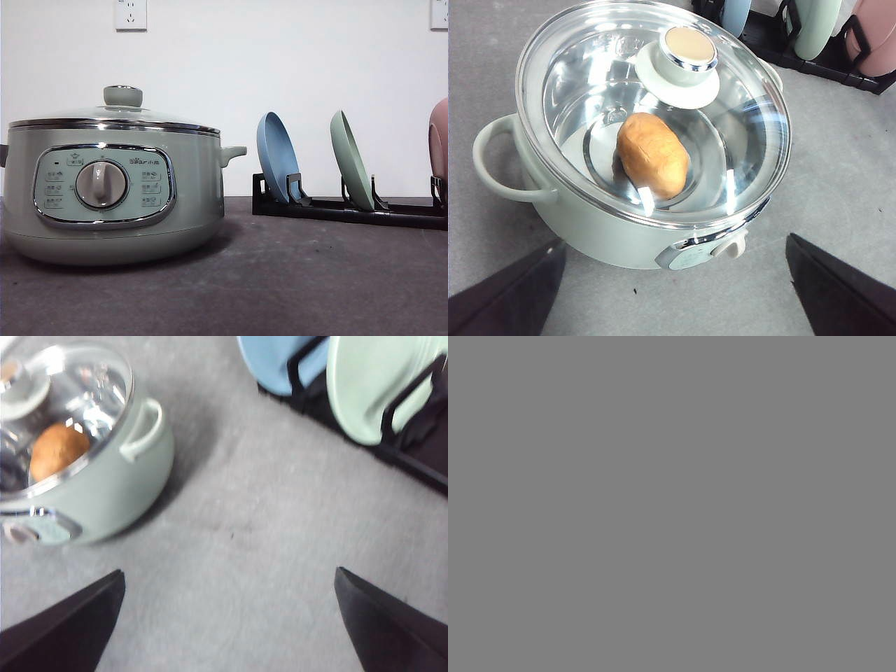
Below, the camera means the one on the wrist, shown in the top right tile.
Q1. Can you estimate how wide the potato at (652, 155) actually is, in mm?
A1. 66 mm

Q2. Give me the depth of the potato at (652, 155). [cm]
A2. 29.3 cm

